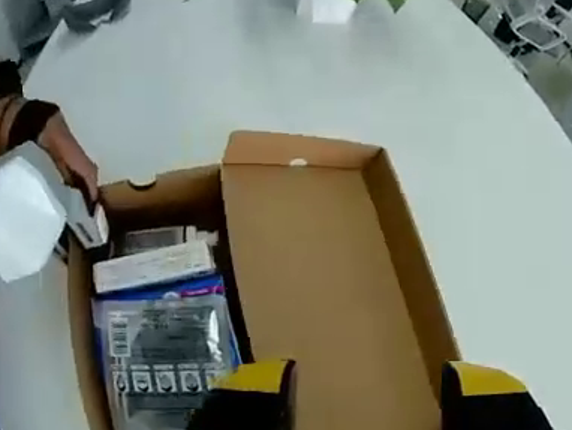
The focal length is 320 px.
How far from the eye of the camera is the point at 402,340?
0.829ft

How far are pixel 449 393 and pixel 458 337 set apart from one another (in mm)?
281

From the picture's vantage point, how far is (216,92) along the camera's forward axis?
44.3cm

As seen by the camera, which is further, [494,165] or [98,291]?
[494,165]

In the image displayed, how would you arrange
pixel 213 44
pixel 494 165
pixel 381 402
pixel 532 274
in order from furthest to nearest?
pixel 213 44, pixel 494 165, pixel 532 274, pixel 381 402

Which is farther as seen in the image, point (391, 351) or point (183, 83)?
point (183, 83)

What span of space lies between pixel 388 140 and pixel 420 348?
0.954 ft

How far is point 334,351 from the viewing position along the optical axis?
23.0 centimetres

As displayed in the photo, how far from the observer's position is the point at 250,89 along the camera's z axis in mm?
450

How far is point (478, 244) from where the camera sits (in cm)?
36.0

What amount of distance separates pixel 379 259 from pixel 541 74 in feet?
9.053

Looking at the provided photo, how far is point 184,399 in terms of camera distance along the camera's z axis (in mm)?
210

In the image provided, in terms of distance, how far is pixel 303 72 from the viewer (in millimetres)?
478

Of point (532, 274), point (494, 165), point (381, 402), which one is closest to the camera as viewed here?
point (381, 402)

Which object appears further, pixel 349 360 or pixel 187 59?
pixel 187 59

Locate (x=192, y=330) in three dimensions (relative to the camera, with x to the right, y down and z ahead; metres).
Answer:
(-0.079, 0.090, 0.236)

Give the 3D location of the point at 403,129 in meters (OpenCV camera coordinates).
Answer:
(0.172, -0.131, 0.440)

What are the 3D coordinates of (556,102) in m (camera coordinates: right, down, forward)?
(2.035, -0.928, 1.675)

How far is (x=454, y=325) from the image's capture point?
309 millimetres

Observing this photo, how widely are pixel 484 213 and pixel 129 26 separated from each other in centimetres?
76.5

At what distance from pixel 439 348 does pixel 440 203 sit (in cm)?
21.5

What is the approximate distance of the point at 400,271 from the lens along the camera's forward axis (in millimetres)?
279

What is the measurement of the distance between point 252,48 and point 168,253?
1.318ft
